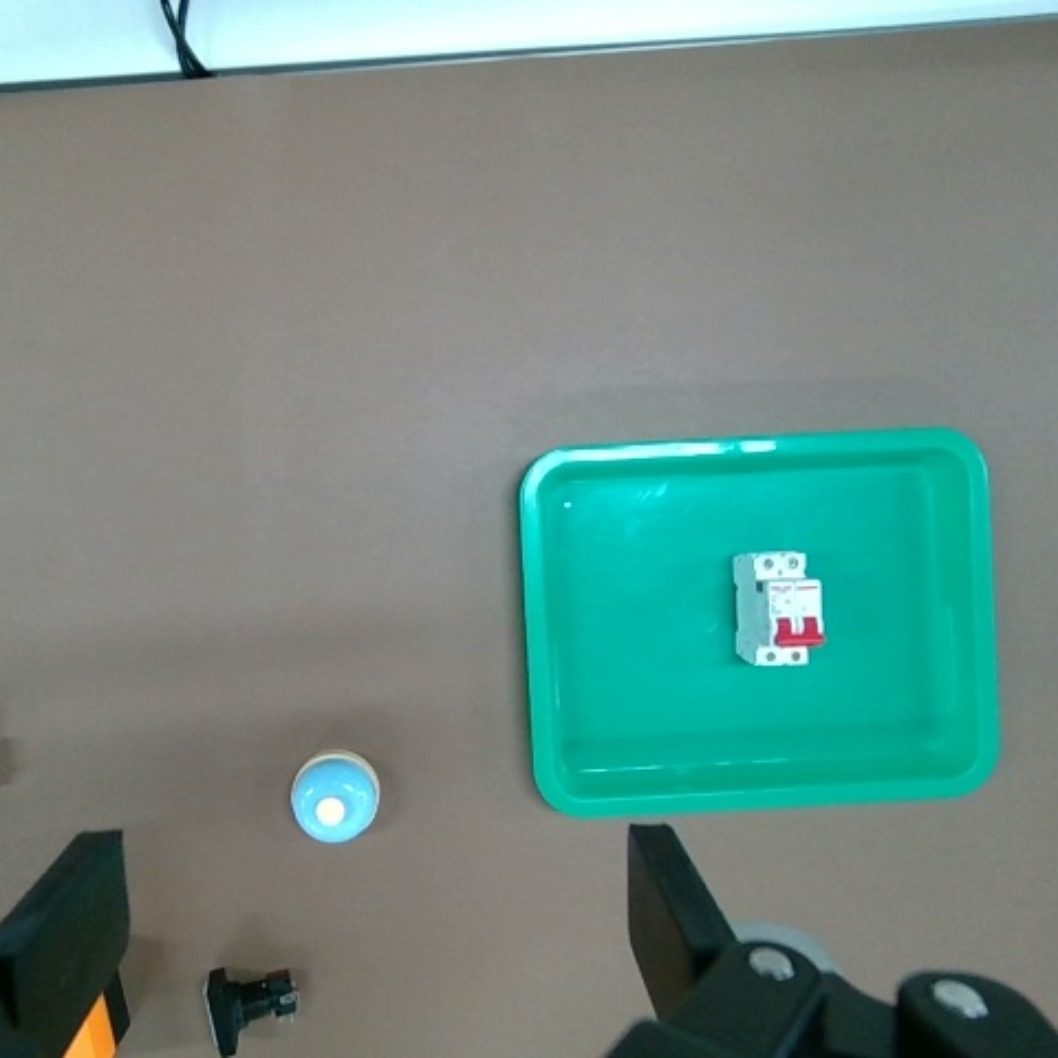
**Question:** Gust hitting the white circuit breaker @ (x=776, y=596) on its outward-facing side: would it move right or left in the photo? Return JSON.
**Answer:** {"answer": "left"}

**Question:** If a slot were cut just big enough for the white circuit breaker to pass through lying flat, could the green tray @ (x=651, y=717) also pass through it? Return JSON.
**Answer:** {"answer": "no"}

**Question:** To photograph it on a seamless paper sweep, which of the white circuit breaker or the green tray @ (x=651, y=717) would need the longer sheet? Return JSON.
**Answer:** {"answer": "the green tray"}

